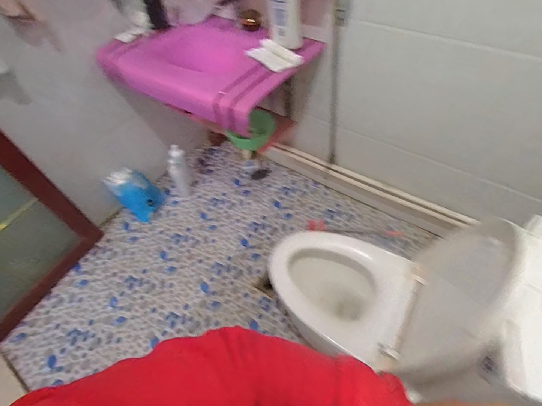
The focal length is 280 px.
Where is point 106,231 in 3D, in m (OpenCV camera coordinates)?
(-0.948, 0.166, 1.632)

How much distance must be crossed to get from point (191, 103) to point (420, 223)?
137.7cm

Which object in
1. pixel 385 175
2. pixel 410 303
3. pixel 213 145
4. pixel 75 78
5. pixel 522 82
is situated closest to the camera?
pixel 410 303

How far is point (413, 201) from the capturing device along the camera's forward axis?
144.2 cm

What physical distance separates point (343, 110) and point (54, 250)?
5.089ft

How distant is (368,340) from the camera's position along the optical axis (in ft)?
2.680

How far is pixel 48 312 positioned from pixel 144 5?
1.473 m

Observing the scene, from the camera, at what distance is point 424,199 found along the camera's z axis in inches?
55.14

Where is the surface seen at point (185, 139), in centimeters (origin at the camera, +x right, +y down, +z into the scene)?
(-53.9, -40.0, 179.6)

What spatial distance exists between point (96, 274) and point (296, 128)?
49.23 inches

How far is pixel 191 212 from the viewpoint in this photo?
1.693 m

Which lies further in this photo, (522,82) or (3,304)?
(3,304)

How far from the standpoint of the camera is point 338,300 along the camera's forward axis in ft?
3.650

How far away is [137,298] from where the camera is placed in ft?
4.442

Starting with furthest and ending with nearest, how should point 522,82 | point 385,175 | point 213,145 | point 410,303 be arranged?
point 213,145 → point 385,175 → point 522,82 → point 410,303

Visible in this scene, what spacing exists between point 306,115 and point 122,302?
1.251 m

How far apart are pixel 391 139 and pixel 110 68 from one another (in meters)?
1.313

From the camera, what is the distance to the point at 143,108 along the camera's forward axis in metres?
1.477

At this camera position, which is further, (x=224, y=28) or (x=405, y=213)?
(x=405, y=213)

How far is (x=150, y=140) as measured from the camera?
162.8cm

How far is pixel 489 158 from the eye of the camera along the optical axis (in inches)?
45.60

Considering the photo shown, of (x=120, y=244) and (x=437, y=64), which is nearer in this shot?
(x=437, y=64)

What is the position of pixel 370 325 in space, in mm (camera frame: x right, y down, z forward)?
(296, 367, 845)
